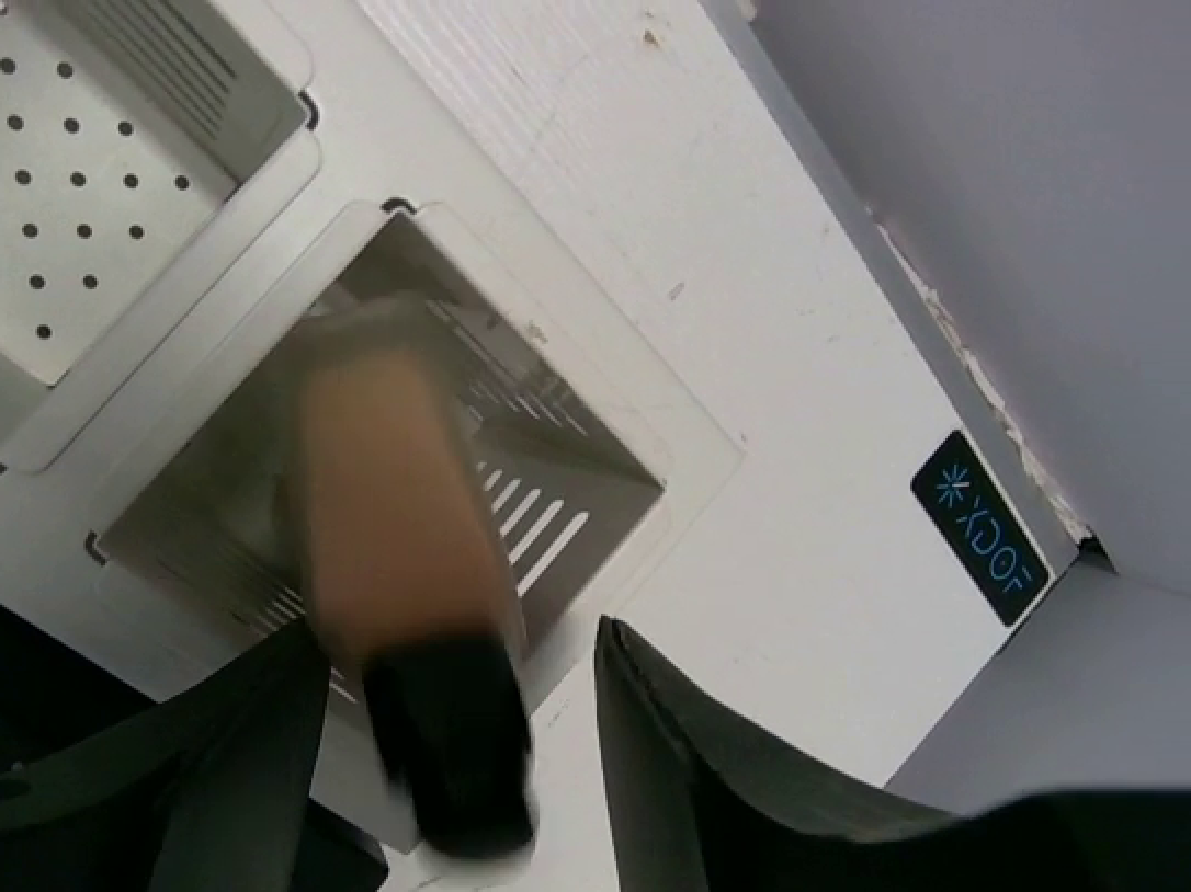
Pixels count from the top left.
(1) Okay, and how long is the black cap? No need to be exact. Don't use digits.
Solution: Three centimetres.
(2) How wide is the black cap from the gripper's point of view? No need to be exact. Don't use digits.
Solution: Two centimetres.
